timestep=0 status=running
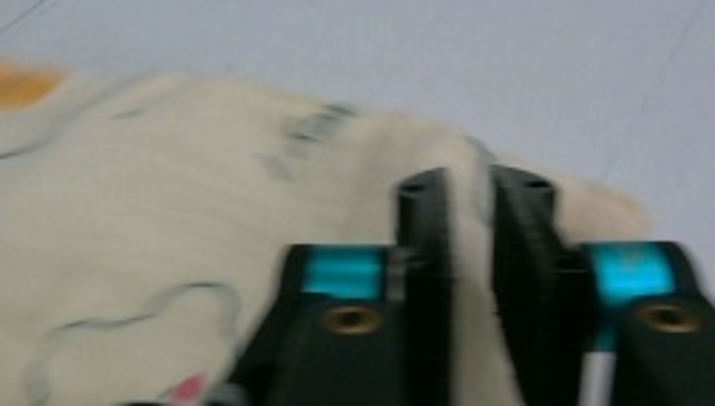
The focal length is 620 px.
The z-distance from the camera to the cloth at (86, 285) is 14.0 cm.
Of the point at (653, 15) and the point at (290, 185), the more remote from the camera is the point at (653, 15).
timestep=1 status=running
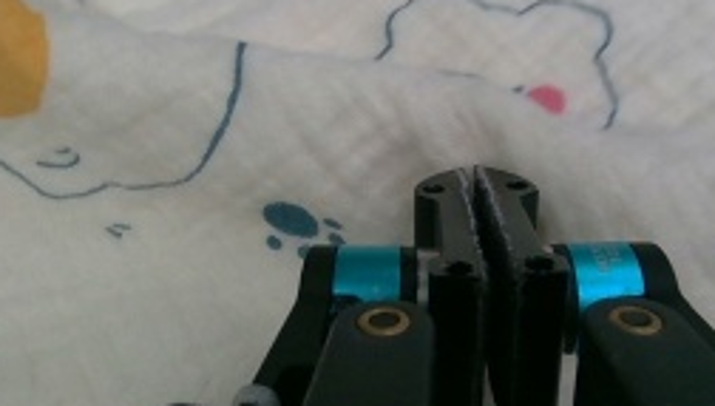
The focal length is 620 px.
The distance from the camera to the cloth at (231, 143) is 11.7 cm.
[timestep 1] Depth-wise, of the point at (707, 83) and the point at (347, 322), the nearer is the point at (347, 322).
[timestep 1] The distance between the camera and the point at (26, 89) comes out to 13.5 cm.
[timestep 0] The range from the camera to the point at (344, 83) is 19.5 cm.
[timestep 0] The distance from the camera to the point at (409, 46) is 20.0 cm.
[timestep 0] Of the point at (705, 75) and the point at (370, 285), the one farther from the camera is the point at (705, 75).
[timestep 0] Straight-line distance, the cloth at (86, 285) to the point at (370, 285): 8.8 cm.
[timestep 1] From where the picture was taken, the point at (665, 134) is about 10.9 cm away.
